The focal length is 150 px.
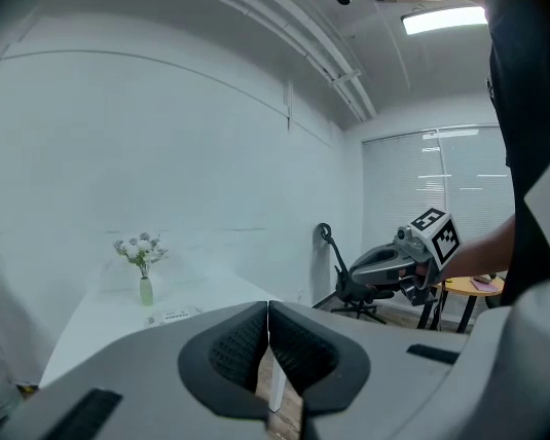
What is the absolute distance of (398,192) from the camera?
2045 mm

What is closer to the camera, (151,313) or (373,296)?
(151,313)

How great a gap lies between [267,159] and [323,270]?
1.704 m

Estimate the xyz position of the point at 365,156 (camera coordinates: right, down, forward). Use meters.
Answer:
(1.583, -1.120, 2.432)

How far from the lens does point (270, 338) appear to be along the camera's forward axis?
0.310 ft

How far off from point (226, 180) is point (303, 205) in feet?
3.131

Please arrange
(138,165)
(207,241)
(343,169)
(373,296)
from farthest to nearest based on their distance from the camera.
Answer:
(343,169) > (373,296) > (207,241) > (138,165)

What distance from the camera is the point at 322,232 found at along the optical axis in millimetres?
1956

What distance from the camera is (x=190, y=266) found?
908mm

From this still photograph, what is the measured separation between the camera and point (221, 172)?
106.9cm

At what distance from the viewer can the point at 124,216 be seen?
0.653 metres

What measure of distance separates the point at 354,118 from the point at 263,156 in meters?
2.431

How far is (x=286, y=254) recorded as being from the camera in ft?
5.135

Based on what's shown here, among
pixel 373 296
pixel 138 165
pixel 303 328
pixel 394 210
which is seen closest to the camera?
pixel 303 328

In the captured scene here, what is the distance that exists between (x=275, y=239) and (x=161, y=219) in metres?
0.953

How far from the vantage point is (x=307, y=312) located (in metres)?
0.089

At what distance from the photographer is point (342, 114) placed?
268.1 centimetres

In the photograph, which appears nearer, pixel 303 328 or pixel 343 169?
pixel 303 328

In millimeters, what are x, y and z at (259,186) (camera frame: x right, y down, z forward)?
(-131, -287, 1313)

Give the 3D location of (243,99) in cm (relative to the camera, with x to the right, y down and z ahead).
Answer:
(-27.3, -107.5, 117.5)

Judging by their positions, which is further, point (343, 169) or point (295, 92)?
point (343, 169)

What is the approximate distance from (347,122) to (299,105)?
1.453m

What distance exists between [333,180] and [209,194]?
1.915 m
